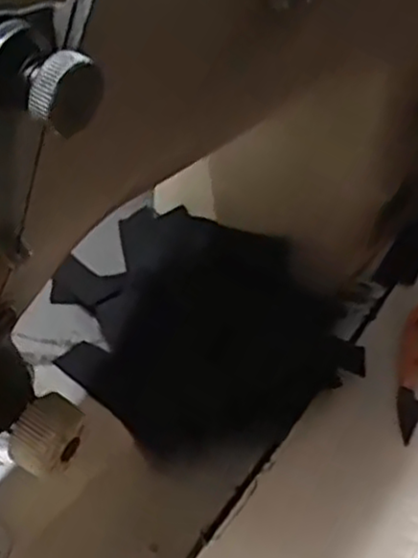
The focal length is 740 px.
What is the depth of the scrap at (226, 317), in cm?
40.6
